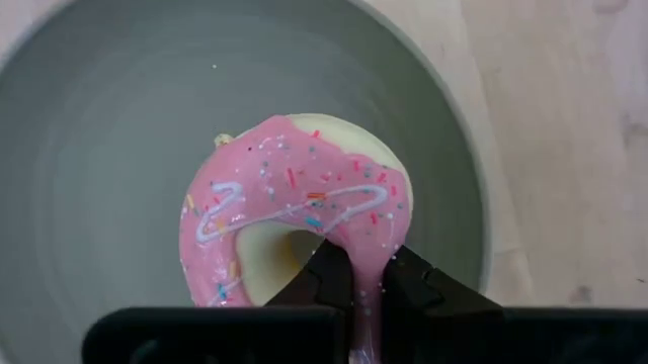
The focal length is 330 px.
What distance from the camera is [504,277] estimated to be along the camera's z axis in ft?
0.44

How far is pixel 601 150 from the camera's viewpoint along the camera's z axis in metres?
0.13

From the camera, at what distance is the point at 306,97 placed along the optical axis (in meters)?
0.13

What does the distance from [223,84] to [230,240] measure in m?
0.07

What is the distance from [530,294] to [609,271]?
0.03 meters

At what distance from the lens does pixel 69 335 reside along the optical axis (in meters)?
0.14

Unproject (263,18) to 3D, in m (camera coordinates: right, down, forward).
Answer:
(-0.024, -0.064, 0.127)

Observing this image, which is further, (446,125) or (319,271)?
(446,125)

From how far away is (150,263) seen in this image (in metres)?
0.14

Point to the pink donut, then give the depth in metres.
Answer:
(294, 211), 0.091 metres

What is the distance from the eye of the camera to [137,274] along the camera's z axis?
14.2 centimetres

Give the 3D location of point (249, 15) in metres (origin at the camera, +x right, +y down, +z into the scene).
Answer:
(-0.030, -0.065, 0.127)

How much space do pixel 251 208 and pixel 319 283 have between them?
0.04m

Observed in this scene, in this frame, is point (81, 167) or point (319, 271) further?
point (81, 167)

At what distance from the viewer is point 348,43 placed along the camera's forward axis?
0.13 metres

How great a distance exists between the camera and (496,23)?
0.13 metres

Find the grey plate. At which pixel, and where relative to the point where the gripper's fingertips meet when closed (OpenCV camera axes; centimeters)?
[91, 151], offset (-11.1, -3.3, 3.0)

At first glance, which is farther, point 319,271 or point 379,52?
point 379,52

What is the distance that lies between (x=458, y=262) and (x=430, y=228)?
0.02 m
